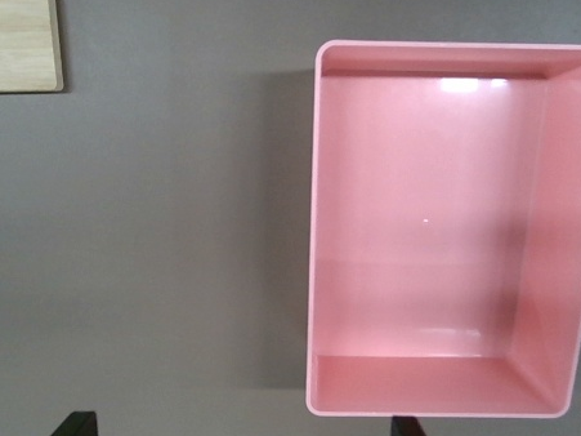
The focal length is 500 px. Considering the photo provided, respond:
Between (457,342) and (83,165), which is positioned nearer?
(83,165)

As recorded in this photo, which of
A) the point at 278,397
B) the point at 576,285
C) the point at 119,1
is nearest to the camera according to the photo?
the point at 576,285

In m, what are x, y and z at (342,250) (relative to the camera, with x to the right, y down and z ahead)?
(0.053, 0.035, 0.520)

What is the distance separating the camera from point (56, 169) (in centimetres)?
50.1

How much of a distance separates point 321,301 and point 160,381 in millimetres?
202

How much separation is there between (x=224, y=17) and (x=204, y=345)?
1.098ft

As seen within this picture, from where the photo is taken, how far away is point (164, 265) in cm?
52.1

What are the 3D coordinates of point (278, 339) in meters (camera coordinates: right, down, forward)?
(-0.013, 0.133, 0.538)

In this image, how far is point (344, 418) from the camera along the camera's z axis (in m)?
0.558

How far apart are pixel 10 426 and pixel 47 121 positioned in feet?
1.152

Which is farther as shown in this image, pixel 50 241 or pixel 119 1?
pixel 50 241

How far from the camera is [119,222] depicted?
0.512 metres

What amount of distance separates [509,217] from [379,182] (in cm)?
14.1

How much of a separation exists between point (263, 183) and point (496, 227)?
0.245 metres

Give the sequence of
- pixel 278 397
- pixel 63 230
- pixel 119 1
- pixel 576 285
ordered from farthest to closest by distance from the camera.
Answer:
pixel 278 397, pixel 63 230, pixel 119 1, pixel 576 285

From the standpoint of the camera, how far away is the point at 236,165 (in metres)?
0.502

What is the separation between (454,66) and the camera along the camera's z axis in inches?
18.38

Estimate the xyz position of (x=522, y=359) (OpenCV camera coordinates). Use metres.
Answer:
(0.246, 0.150, 0.525)

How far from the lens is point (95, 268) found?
52.1 cm

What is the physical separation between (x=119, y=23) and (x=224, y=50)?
0.103 m

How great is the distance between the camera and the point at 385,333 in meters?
0.539

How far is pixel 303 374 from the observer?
21.49 inches
